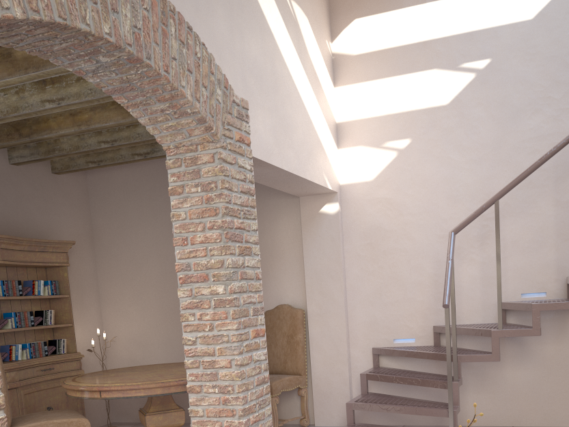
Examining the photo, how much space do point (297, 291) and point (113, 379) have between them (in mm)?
2075

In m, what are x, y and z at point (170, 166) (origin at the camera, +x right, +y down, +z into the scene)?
(-0.70, -0.27, 4.08)

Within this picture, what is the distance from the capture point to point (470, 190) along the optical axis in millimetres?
5608

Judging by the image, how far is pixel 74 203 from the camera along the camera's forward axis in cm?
701

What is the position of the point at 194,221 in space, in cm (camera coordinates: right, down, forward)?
(-56, 5, 399)

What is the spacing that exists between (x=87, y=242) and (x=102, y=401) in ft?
5.78

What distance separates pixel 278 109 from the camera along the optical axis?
4.89m

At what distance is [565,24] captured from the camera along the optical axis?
215 inches

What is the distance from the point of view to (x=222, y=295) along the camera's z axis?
387 cm

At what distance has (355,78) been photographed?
614 cm

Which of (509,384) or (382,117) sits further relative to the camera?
(382,117)

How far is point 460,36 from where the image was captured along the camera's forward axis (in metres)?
5.80

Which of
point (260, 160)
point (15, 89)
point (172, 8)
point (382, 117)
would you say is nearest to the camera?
point (172, 8)

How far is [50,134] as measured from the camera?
17.8 ft

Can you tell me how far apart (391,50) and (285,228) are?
1852 millimetres

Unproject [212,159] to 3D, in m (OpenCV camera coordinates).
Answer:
(-0.43, -0.31, 3.97)

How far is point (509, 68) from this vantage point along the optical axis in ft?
18.4

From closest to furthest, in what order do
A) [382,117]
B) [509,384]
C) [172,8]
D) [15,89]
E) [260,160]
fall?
[172,8]
[260,160]
[15,89]
[509,384]
[382,117]

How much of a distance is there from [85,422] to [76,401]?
76.8 inches

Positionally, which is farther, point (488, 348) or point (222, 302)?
point (488, 348)

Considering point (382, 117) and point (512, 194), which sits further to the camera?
point (382, 117)

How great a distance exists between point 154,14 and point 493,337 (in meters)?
3.06

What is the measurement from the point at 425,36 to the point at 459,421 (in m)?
3.43
